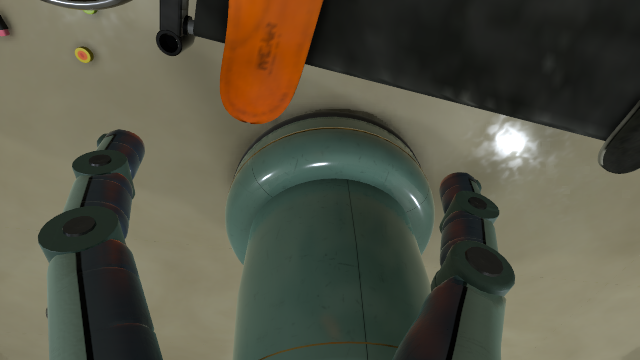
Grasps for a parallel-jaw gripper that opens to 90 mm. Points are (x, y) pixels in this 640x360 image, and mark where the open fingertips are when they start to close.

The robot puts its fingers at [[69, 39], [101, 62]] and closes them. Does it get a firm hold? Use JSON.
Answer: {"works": true}

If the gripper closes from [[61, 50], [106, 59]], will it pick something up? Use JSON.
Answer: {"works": true}

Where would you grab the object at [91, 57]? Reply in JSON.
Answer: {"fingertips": [[73, 40], [94, 67]]}

